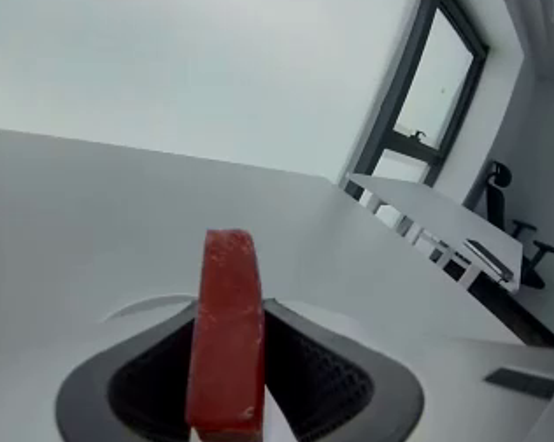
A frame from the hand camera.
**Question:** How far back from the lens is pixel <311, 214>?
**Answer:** I'd say 47.5 centimetres.

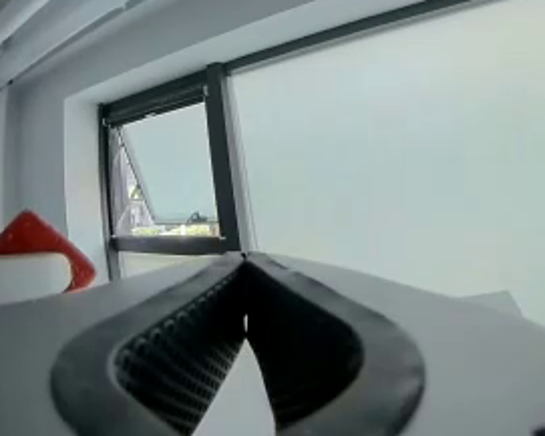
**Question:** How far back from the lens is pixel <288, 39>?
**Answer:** I'd say 115.1 centimetres.

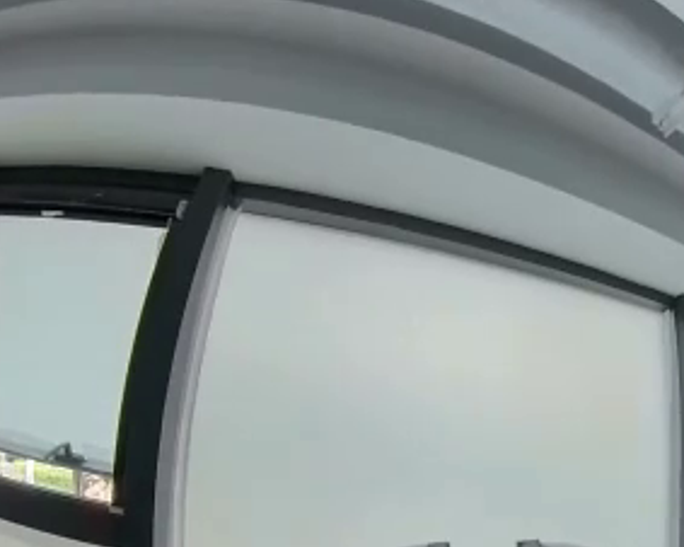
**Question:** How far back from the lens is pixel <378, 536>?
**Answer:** I'd say 76.0 centimetres.

